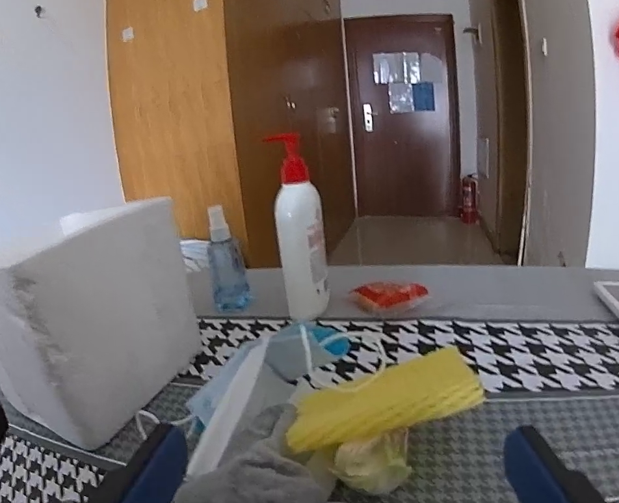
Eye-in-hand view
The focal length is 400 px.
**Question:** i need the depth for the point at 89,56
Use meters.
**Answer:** From where the picture was taken, the point at 89,56 is about 1.36 metres away.

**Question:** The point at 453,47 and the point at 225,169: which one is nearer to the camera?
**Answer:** Between the point at 225,169 and the point at 453,47, the nearer to the camera turns out to be the point at 225,169.

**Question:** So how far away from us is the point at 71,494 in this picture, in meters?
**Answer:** The point at 71,494 sits 0.21 metres from the camera.

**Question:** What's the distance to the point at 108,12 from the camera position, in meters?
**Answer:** The estimated depth of the point at 108,12 from the camera is 1.39 metres.

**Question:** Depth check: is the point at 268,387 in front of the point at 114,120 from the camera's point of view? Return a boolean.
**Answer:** True

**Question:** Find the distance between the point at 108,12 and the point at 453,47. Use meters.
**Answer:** The direct distance between the point at 108,12 and the point at 453,47 works out to 3.01 metres.

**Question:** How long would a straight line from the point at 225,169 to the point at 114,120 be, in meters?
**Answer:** In the real scene, the point at 225,169 and the point at 114,120 are separated by 0.61 metres, point to point.

